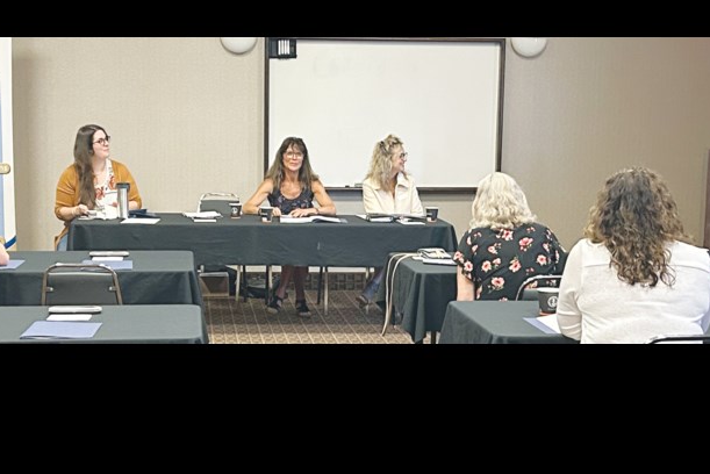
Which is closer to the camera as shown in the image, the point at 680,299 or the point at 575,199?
the point at 680,299

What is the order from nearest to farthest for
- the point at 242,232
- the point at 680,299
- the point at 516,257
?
the point at 680,299, the point at 516,257, the point at 242,232

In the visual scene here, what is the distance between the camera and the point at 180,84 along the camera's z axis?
791 cm

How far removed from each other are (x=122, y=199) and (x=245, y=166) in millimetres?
1813

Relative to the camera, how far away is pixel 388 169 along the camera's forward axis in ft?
22.5

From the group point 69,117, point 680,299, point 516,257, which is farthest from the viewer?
point 69,117

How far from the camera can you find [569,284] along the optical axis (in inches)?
125

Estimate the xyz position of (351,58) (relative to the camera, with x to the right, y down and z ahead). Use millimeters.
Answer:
(-27, -1376, 7939)

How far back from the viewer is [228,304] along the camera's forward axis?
7467 millimetres

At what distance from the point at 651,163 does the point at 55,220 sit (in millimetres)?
4838

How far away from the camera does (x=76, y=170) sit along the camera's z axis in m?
6.60

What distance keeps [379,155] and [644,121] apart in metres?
2.75

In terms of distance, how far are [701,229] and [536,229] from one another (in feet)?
16.6

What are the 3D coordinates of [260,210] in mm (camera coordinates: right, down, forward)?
(-609, -169, 6688)

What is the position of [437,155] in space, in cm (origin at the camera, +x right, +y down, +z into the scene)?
(65, -65, 818)

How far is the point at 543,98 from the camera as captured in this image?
328 inches

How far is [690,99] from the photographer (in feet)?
28.0

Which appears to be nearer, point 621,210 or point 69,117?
point 621,210

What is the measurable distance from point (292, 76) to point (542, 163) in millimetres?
2171

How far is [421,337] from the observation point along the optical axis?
16.2 ft

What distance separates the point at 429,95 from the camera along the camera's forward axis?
810cm

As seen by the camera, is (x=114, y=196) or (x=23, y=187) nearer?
(x=114, y=196)

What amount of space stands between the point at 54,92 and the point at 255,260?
2.53 metres
